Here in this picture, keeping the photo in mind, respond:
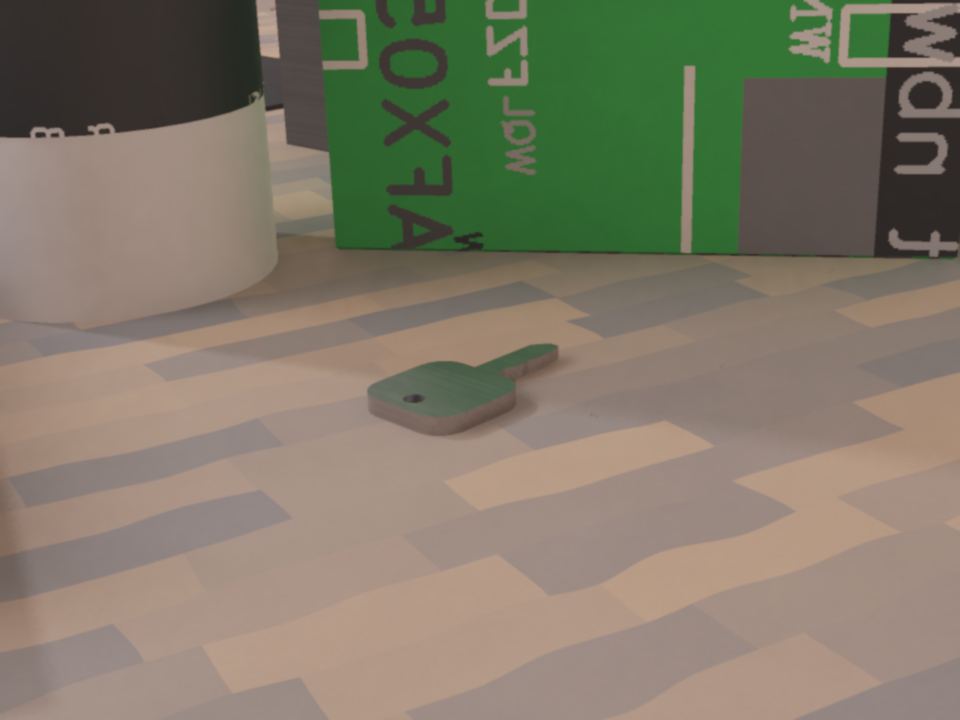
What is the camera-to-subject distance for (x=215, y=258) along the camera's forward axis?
31.7 centimetres

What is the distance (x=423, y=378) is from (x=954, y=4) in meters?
0.145

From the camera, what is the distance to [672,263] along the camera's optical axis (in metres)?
0.334

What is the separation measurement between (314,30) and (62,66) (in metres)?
0.161

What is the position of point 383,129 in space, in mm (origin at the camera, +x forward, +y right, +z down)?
(339, -23, -54)

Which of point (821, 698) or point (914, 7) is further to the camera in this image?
point (914, 7)

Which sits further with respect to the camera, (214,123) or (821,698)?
(214,123)

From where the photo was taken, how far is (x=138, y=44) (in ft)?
0.958

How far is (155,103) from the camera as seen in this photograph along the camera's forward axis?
0.297 m

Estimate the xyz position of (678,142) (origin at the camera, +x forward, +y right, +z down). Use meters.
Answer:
(0.329, 0.045, -0.050)

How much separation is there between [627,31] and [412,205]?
0.065 meters

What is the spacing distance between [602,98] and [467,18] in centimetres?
3.6

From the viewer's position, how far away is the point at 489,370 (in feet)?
0.874

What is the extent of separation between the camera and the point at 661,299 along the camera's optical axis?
0.310 meters

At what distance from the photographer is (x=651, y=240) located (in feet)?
1.112

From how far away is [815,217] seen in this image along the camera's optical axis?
0.331 m

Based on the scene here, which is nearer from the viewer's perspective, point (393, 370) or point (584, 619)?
point (584, 619)

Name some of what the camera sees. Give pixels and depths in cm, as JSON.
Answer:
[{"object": "key", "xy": [455, 391], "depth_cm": 25.6}]
